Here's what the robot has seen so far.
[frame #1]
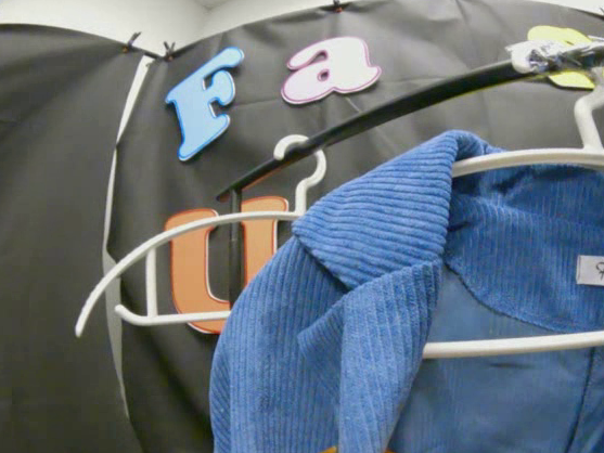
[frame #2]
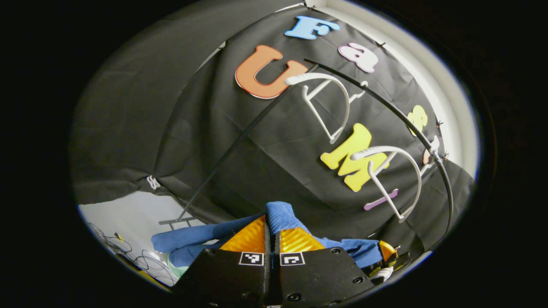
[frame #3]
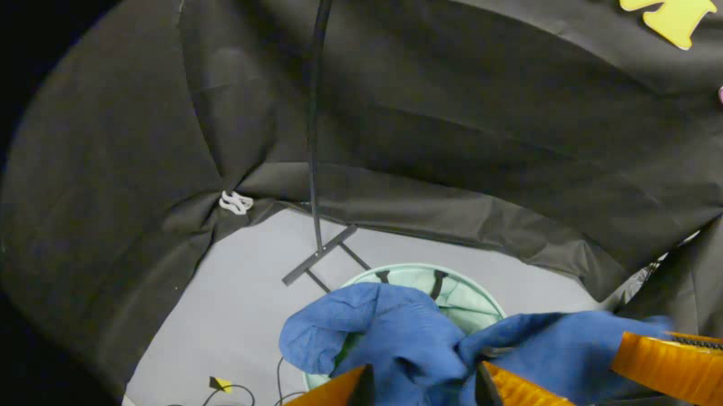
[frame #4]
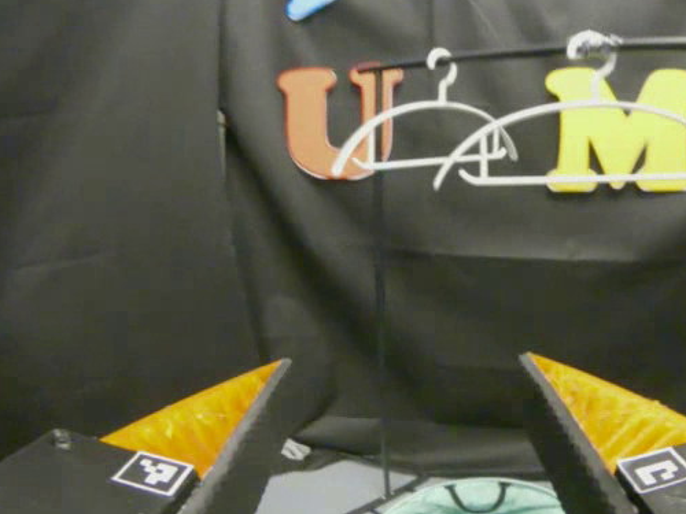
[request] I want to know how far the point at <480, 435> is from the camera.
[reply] 1133 mm
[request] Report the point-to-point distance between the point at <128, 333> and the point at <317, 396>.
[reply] 615 mm
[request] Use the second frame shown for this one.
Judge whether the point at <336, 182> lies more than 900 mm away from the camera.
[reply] no
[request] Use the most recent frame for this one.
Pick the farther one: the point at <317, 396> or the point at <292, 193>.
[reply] the point at <317, 396>
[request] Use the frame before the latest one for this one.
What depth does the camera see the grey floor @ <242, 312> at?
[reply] 792 mm
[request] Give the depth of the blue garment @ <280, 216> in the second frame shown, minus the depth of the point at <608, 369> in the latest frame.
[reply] -757 mm
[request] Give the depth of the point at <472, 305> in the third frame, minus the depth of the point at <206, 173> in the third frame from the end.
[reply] -390 mm
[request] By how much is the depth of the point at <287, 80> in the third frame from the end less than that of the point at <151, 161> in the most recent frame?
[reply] 732 mm
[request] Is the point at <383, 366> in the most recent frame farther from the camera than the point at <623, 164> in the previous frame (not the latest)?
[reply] yes
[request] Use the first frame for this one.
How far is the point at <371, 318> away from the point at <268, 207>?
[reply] 565 mm
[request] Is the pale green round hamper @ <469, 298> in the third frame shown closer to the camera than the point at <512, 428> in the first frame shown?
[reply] no
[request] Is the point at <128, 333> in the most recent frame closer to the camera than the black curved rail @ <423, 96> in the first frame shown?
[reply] no
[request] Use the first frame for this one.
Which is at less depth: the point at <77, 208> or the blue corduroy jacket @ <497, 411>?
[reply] the blue corduroy jacket @ <497, 411>
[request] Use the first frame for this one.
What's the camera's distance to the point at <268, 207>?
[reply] 662 mm
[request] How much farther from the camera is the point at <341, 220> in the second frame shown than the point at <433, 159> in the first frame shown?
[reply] 581 mm
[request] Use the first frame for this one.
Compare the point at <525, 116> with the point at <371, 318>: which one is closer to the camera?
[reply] the point at <371, 318>
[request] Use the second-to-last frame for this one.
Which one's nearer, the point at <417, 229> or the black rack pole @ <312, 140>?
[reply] the black rack pole @ <312, 140>
